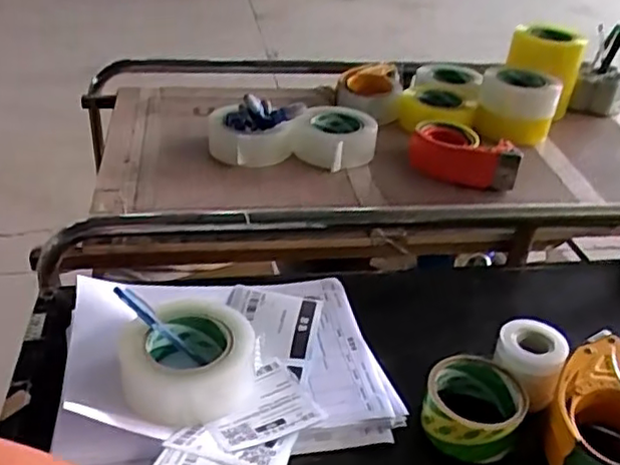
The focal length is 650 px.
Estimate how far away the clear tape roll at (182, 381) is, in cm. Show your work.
Endpoints: (118, 363), (254, 363)
True span ~ 12.8 cm
Span in the image = 254 - 118 = 136 px
Distance from the camera = focal length * true span / span in the image = 650 * 12.8 / 136 = 61.2 cm
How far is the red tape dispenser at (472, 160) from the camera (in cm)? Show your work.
Endpoints: (408, 141), (518, 171)
True span ~ 16.9 cm
Span in the image = sqrt((518 - 408)**2 + (171 - 141)**2) = 114 px
Distance from the camera = focal length * true span / span in the image = 650 * 16.9 / 114 = 96.4 cm
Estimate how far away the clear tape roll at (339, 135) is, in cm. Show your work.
Endpoints: (291, 138), (377, 138)
True span ~ 13.1 cm
Span in the image = 377 - 291 = 86 px
Distance from the camera = focal length * true span / span in the image = 650 * 13.1 / 86 = 99.0 cm
